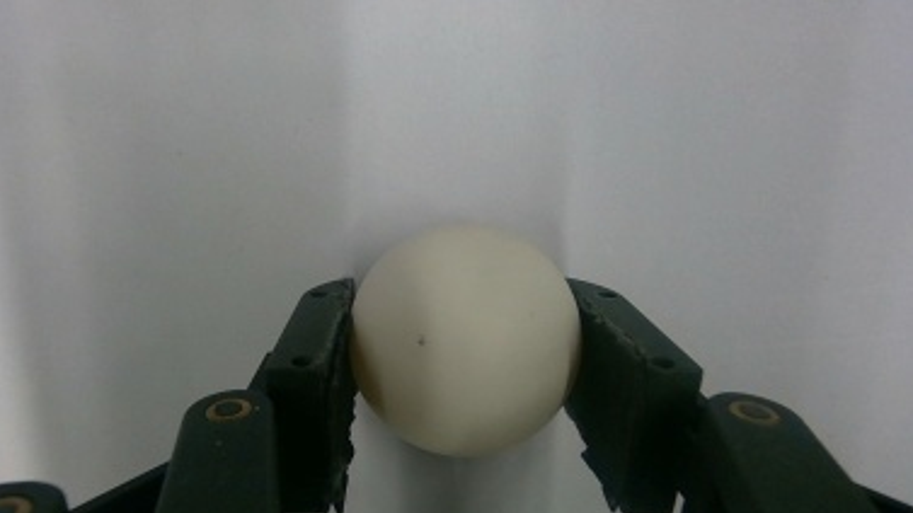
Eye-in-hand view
the white ball distance from viewpoint	0.070 meters
required jaw opening for the white ball	0.034 meters
